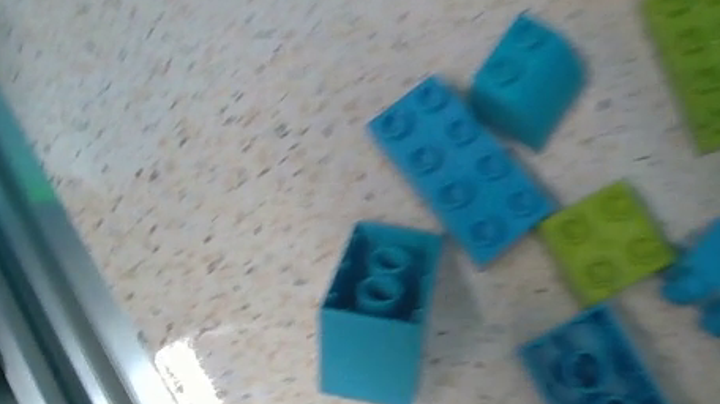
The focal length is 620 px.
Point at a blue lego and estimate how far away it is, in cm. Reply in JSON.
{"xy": [375, 308], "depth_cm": 19.1}
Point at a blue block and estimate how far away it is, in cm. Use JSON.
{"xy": [455, 166], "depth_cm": 21.0}
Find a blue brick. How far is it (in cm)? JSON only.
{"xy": [586, 368], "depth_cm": 19.2}
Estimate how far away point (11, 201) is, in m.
0.244
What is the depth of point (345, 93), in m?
0.241
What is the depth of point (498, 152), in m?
0.208
